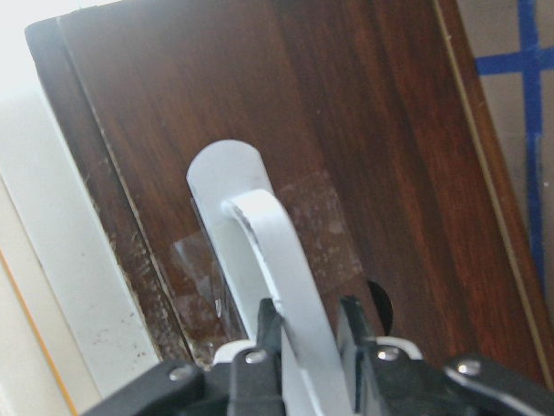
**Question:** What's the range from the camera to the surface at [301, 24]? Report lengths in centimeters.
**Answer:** Roughly 20.0 centimeters from the viewpoint.

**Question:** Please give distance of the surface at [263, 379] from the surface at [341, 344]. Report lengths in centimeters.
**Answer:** Roughly 5.4 centimeters in a straight line.

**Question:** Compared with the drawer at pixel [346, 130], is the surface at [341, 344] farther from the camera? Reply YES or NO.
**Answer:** NO

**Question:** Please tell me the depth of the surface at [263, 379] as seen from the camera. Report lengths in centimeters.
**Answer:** Depth: 9.7 centimeters.

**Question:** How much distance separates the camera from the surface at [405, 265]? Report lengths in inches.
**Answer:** Close to 8.6 inches.

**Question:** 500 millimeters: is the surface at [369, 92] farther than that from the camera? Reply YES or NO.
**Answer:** NO

